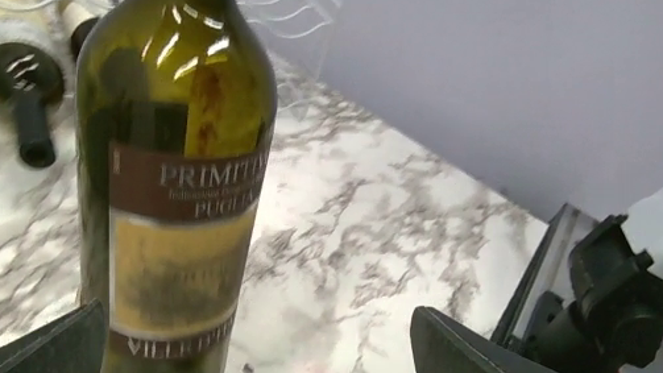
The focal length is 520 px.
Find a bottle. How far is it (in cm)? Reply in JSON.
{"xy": [175, 102], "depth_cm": 16.7}
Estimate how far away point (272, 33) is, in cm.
80.3
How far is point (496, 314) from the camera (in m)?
0.51
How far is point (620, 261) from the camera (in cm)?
37.3
